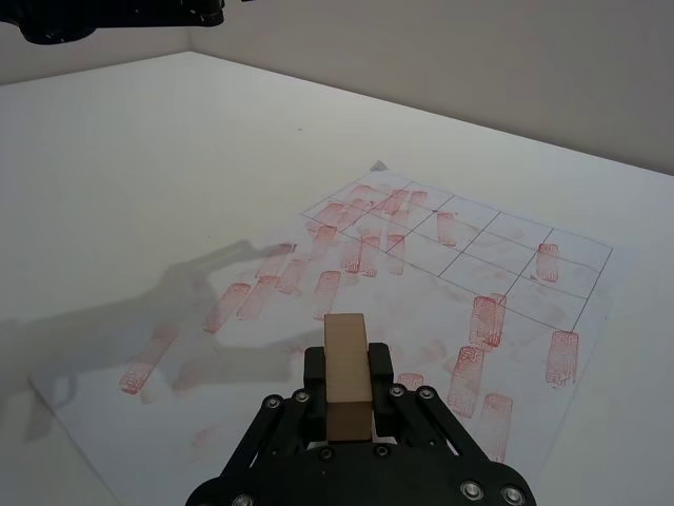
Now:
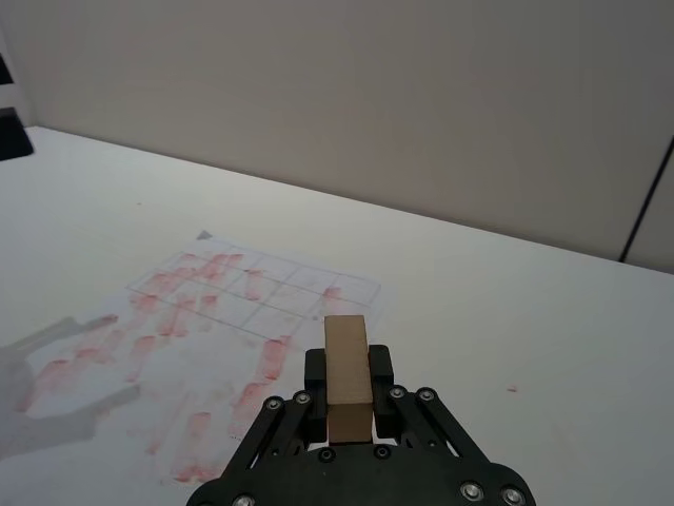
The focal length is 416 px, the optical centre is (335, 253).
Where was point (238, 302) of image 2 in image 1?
[431, 245]
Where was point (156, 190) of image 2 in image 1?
[317, 116]
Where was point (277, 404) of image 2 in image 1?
on the gripper
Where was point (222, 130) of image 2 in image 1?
[393, 53]
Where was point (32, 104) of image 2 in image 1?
[190, 29]
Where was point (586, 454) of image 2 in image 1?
out of view
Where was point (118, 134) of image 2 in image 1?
[272, 59]
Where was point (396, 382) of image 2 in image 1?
[668, 378]
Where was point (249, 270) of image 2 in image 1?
[437, 211]
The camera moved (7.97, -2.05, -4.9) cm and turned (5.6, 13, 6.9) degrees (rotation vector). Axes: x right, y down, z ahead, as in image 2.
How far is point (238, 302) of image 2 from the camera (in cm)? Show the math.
In image 1: (431, 245)
Lens distortion: small
With the camera's turn undone = (431, 245) rotated by (-5.6, -13, -6.9) degrees = (336, 280)
Shift in x = 336 − 238 = 98 px
Pixels from centre = 336 − 335 = 1 px
Depth = (focal length × move right − pixels from centre × move ahead) / shift = (416 × 7.97 − 1 × (-4.9)) / 98 = (3315.52 − (-4.9)) / 98 = 3320.42 / 98 = 33.9 cm
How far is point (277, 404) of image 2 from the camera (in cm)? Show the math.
In image 1: it moves with the camera, so can't triangulate
Depth by eye ≈ 14.3 cm
